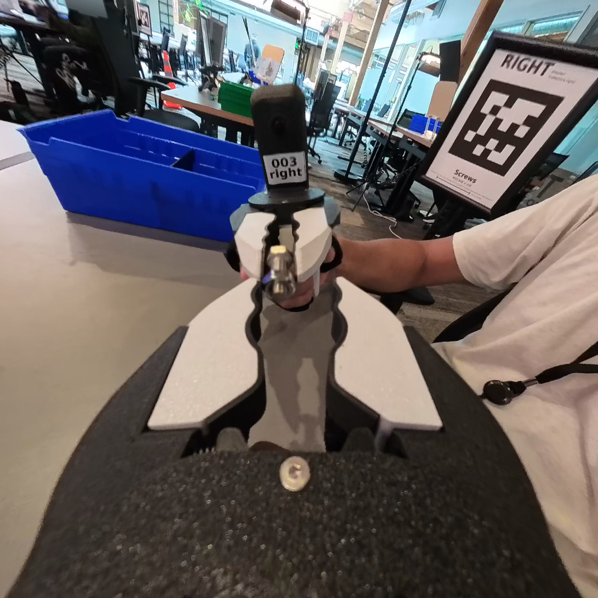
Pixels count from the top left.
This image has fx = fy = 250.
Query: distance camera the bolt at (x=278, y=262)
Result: 14.5 cm
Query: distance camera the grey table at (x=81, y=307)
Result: 25.8 cm
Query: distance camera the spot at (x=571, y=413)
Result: 29.4 cm
